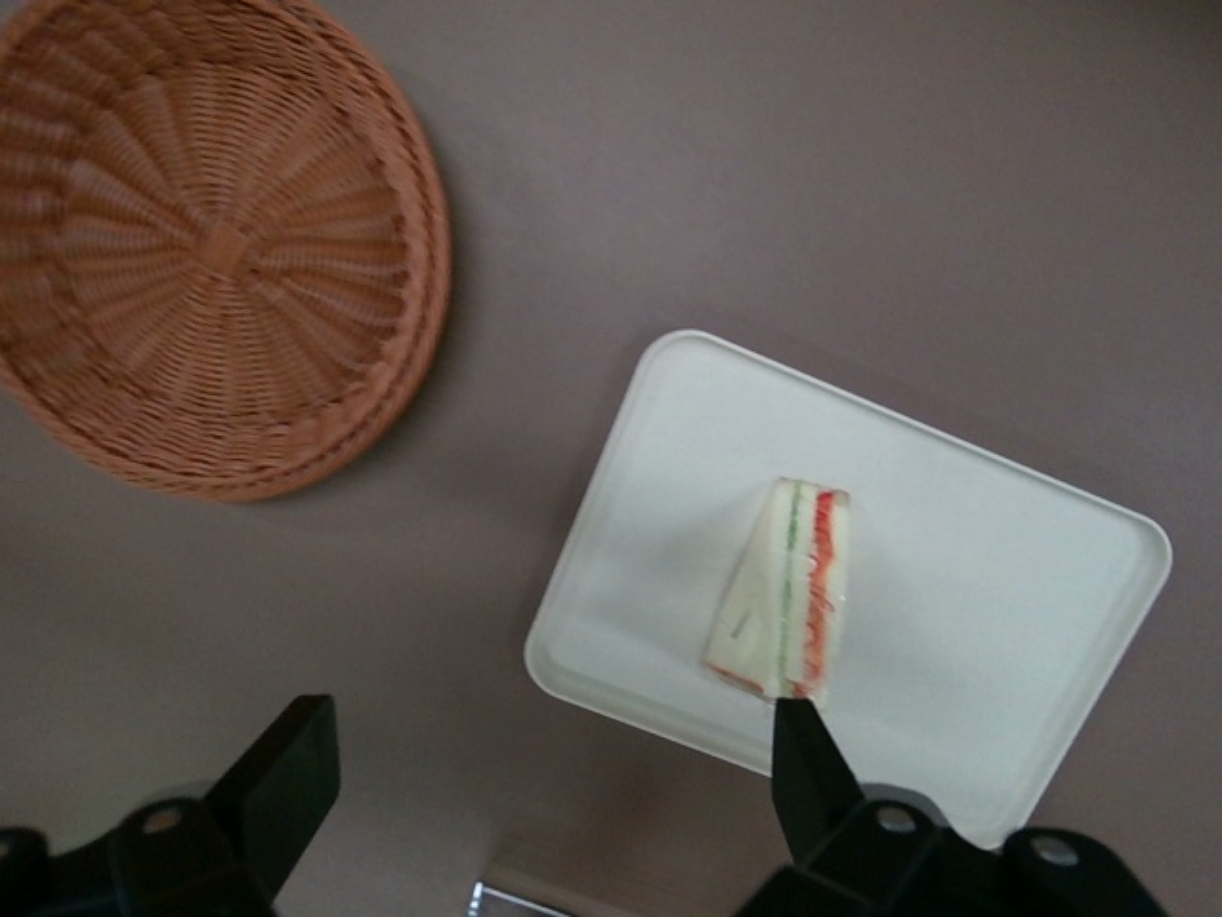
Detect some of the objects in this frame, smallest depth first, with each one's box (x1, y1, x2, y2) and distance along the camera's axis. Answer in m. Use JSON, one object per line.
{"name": "brown wicker basket", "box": [0, 0, 449, 501], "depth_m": 0.451}
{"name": "white rectangular tray", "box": [525, 331, 1170, 846], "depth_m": 0.501}

